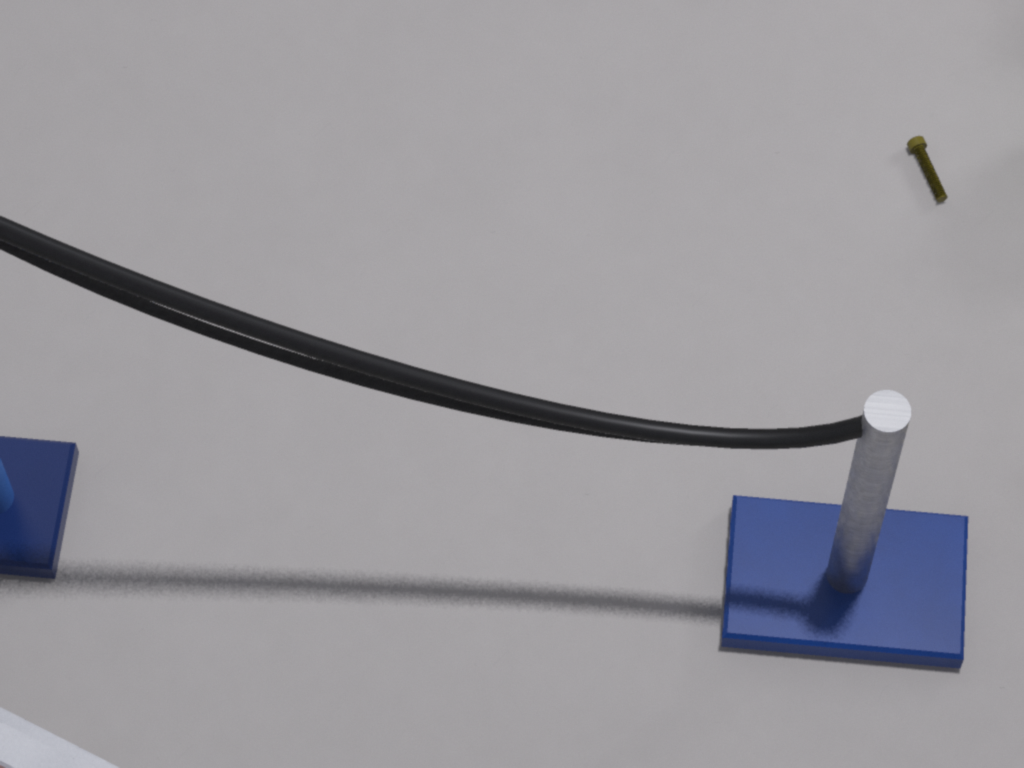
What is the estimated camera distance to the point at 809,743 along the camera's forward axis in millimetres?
1303

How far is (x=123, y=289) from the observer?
3.727ft

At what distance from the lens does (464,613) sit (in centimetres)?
133.3

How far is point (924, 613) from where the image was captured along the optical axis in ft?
4.32

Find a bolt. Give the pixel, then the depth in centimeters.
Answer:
[927, 166], 143.2 centimeters

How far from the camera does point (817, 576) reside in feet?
4.34

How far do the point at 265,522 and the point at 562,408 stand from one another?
21.3 centimetres

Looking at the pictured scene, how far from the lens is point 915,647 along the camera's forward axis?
4.291 ft

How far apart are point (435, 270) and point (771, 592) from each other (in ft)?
0.78

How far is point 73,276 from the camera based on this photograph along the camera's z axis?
1.14 metres

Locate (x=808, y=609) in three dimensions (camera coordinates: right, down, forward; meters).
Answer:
(0.136, 0.104, 1.317)

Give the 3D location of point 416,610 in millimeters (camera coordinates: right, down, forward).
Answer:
(-44, 105, 1334)

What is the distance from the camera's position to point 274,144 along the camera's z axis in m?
1.45

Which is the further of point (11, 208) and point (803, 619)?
point (11, 208)

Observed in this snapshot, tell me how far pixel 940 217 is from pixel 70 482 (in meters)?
0.45

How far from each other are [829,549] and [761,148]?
9.00 inches
